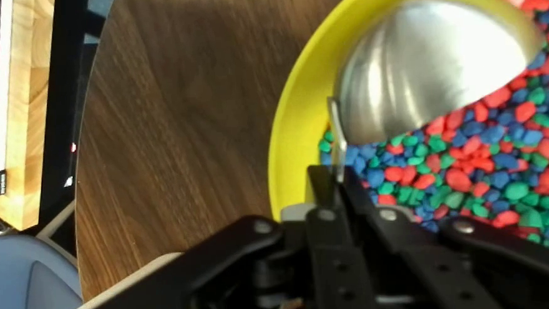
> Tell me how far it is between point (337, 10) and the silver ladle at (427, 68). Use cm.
4.6cm
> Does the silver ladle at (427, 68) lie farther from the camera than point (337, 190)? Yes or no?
no
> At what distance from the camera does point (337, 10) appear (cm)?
16.2cm
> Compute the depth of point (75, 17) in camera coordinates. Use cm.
60.0cm
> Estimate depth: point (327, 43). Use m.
0.170m
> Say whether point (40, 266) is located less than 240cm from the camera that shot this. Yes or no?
yes
